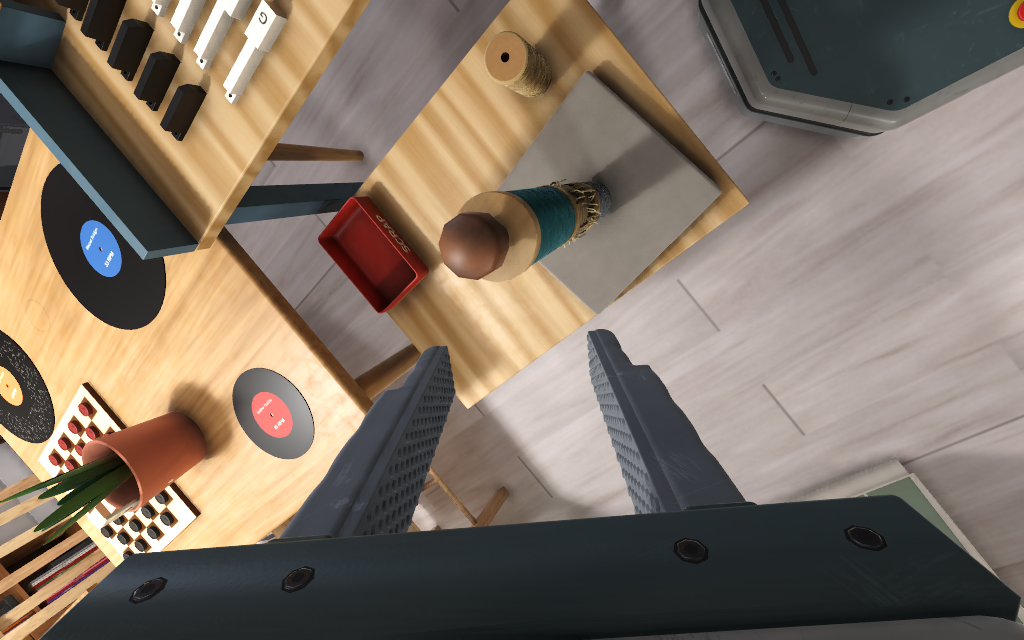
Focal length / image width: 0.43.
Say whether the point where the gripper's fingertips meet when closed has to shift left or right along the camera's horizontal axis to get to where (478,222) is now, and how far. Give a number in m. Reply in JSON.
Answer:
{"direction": "left", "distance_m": 0.022}

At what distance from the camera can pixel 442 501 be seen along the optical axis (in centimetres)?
172.8

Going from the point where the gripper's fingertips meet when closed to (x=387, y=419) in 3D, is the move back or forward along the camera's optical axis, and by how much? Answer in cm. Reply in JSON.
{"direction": "back", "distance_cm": 6.7}

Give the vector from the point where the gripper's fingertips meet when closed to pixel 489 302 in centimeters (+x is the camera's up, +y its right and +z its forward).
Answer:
(5.0, -4.3, 59.5)

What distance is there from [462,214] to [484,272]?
35mm

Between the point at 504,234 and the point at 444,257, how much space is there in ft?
0.12

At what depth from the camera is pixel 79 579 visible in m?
2.34

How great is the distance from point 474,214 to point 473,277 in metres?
0.04

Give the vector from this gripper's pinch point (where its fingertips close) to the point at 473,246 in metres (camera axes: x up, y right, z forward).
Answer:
(0.061, -0.025, 0.049)

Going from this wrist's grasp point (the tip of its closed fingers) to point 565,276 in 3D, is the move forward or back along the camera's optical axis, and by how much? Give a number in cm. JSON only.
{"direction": "forward", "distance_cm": 50.5}

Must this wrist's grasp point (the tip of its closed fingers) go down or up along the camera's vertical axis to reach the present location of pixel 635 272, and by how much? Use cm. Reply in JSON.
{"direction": "up", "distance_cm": 9.0}

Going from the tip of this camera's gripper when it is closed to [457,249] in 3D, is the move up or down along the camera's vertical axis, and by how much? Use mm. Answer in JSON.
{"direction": "up", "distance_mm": 60}

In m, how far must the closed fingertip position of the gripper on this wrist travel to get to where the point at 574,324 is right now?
0.56

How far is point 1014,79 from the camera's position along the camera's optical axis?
90.0 cm

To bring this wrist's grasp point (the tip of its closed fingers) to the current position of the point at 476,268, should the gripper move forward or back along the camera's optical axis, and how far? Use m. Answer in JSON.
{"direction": "forward", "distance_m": 0.055}

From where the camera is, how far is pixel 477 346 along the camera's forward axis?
2.744 ft

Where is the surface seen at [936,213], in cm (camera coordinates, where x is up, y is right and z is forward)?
(23.4, 93.4, 100.0)

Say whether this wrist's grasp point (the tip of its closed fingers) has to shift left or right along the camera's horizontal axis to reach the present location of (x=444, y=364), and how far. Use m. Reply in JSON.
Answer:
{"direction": "left", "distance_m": 0.032}

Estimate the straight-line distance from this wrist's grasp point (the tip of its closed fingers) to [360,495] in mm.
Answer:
111

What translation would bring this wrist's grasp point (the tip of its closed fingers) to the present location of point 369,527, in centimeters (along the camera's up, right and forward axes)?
(-2.7, -3.5, -10.6)
